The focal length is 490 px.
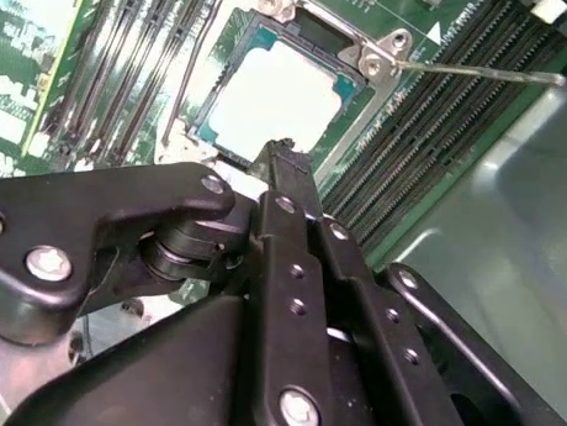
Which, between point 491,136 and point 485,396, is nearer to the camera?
point 485,396

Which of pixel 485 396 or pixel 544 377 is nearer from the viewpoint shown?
pixel 485 396

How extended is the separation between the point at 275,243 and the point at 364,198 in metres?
0.136

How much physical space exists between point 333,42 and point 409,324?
124 millimetres

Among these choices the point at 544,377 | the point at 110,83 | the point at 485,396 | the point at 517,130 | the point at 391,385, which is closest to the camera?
the point at 391,385

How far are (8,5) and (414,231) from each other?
0.640 ft

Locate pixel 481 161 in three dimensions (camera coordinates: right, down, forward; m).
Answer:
(0.087, -0.023, 0.222)

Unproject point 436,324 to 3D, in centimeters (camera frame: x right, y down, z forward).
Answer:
(3.4, 2.5, 11.2)

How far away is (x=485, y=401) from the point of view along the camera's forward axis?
0.334ft

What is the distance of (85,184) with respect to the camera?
8.9 cm

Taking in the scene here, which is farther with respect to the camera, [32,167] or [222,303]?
[32,167]

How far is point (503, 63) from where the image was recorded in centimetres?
19.4

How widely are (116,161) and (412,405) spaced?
0.558ft

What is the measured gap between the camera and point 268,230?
107 mm

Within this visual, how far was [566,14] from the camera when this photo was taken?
16.8cm

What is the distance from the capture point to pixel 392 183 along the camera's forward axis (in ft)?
0.737

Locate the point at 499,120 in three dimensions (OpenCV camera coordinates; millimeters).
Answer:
(90, -39, 210)

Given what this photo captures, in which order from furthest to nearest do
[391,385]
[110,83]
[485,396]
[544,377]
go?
[110,83]
[544,377]
[485,396]
[391,385]

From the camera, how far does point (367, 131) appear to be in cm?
21.0

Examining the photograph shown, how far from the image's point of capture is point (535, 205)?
0.623 ft

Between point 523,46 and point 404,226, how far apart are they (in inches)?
3.60

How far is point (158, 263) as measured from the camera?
4.21 inches

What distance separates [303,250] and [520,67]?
0.457ft
